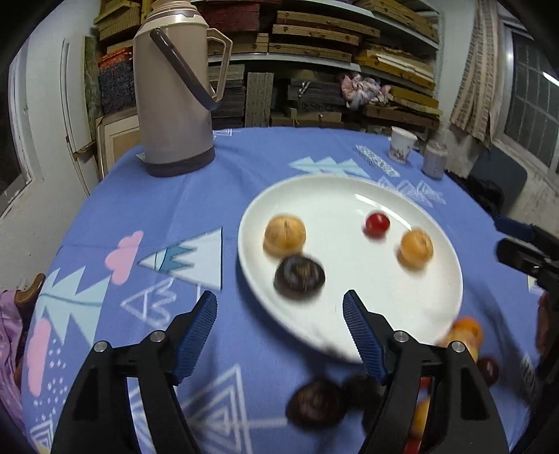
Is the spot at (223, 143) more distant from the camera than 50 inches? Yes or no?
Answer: no
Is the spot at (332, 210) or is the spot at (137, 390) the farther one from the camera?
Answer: That's the spot at (332, 210).
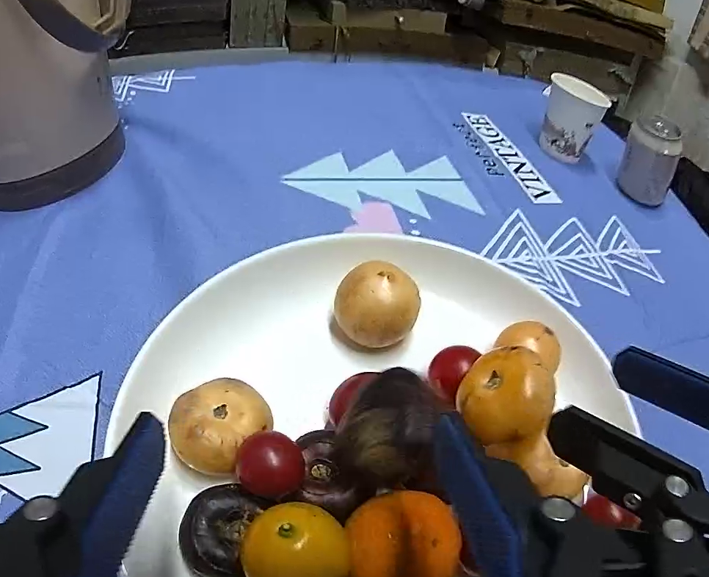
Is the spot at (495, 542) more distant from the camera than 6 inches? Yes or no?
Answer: no
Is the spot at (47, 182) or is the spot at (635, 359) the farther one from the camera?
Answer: That's the spot at (47, 182).
